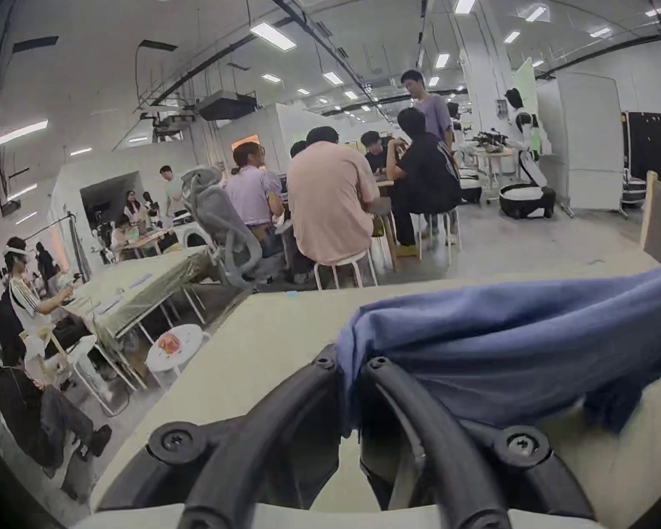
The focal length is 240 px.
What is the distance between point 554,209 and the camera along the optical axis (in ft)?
6.887

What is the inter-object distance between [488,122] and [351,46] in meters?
4.636

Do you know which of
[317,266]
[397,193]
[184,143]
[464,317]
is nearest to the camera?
[464,317]

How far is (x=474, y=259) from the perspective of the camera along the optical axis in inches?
68.18

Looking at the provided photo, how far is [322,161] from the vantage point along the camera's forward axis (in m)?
1.068

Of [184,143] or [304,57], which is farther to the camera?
[184,143]

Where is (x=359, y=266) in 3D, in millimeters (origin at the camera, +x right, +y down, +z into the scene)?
(168, 13, 1397)

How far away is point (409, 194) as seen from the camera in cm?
166.2

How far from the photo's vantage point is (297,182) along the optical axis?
112.2 centimetres

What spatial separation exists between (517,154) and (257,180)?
9.158ft

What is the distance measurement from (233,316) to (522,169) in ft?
11.729

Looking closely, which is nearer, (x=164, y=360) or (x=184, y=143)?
(x=164, y=360)

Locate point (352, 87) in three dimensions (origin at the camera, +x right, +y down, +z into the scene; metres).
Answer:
(0.622, -5.578, 6.125)

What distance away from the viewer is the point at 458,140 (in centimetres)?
271.7

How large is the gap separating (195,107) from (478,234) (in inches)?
272.01

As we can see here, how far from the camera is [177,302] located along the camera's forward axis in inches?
85.22

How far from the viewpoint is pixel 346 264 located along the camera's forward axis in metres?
1.397

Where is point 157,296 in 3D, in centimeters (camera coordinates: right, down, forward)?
(-117.9, 23.8, 134.8)

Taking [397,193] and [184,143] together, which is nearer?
[397,193]

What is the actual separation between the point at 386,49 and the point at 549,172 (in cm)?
609.3

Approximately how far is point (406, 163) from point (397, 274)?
2.852 feet

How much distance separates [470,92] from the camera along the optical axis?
12.552 ft

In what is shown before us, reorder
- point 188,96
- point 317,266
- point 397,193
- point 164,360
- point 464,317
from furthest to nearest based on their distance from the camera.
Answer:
point 188,96, point 397,193, point 317,266, point 164,360, point 464,317
